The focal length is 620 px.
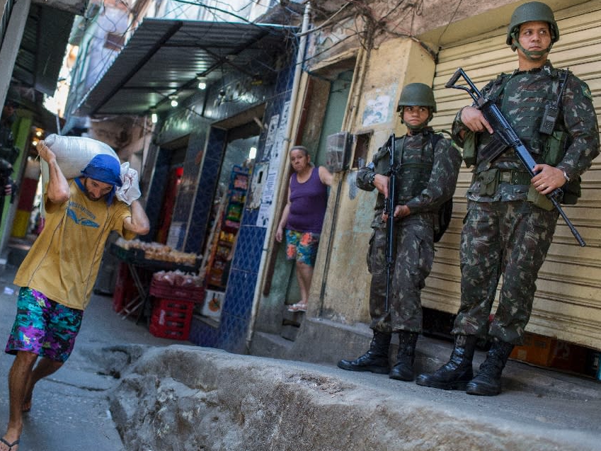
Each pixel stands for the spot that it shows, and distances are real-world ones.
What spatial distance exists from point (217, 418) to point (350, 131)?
10.6 ft

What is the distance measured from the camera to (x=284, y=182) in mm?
6777

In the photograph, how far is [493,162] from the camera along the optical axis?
3532 millimetres

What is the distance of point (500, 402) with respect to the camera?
2.97 meters

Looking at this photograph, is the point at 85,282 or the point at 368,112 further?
the point at 368,112

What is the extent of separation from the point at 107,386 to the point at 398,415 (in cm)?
367

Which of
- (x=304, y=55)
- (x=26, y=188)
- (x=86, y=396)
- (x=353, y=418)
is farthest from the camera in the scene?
(x=26, y=188)

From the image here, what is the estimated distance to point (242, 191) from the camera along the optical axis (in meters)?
8.92

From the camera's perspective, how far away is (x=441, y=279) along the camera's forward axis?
4.96m

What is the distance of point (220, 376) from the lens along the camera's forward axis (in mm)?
3668

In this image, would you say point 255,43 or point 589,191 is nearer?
point 589,191

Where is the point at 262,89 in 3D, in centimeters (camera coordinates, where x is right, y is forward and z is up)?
(-52, 836, 183)

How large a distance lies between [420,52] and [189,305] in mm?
4614

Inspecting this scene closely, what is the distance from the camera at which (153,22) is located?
23.9ft

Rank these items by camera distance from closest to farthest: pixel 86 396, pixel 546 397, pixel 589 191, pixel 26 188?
pixel 546 397 < pixel 589 191 < pixel 86 396 < pixel 26 188

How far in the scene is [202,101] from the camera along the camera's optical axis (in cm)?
1112

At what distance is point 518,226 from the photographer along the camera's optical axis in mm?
3352

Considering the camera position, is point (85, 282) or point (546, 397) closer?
point (546, 397)

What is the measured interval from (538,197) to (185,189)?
8529mm

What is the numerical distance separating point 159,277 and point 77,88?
1190cm

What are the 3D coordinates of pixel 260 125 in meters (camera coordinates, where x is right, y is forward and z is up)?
(-0.51, 7.96, 1.28)

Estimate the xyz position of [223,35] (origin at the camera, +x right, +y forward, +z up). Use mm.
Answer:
(-972, 7779, 2397)

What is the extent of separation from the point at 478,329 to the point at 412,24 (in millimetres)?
3043
